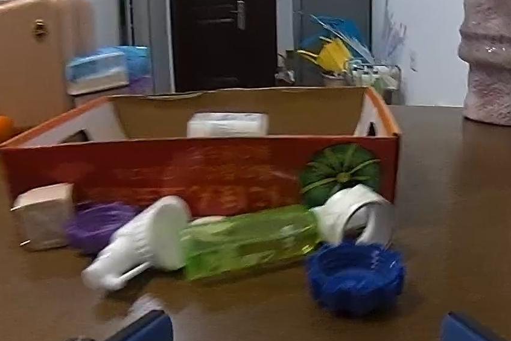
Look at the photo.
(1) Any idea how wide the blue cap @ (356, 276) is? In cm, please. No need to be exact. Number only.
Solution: 5
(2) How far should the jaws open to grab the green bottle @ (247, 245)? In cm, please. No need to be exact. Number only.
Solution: 4
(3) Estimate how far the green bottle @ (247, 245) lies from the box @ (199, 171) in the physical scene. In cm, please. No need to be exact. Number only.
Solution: 8
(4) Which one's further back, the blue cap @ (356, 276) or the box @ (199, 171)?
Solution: box
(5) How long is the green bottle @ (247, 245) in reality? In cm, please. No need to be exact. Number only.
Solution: 8
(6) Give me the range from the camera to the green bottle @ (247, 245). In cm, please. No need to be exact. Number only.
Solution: 27
